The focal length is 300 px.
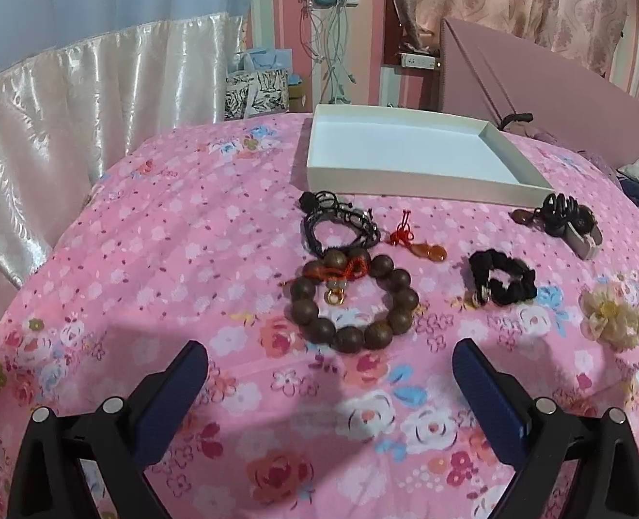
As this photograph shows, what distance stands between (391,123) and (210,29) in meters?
0.48

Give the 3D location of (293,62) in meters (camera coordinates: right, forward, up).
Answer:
(-0.114, 1.045, 0.815)

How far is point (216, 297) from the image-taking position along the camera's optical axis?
22.9cm

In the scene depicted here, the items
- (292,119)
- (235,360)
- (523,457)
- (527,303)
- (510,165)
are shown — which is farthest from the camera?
(292,119)

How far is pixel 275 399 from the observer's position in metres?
0.17

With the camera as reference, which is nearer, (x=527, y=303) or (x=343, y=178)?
(x=527, y=303)

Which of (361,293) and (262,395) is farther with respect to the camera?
(361,293)

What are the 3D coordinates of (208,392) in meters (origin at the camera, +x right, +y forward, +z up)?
(-0.073, 0.173, -0.087)

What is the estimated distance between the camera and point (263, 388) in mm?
177

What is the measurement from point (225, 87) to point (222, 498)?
0.78 meters

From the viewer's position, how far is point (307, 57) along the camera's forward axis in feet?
3.38

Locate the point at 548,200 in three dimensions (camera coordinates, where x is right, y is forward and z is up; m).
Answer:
(0.269, 0.272, 0.070)

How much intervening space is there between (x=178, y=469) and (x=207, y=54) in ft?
2.47

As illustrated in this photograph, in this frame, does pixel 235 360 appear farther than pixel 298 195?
No

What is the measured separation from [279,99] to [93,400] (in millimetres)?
868

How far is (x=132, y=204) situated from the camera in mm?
314

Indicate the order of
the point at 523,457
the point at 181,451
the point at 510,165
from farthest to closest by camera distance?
the point at 510,165, the point at 181,451, the point at 523,457

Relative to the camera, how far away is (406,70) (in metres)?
1.06

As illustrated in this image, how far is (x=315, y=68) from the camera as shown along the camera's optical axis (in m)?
1.06

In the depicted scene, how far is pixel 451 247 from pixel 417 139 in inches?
10.28

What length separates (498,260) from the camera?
0.24 m

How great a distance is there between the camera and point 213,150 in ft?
1.32

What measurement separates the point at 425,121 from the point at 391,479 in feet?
1.75
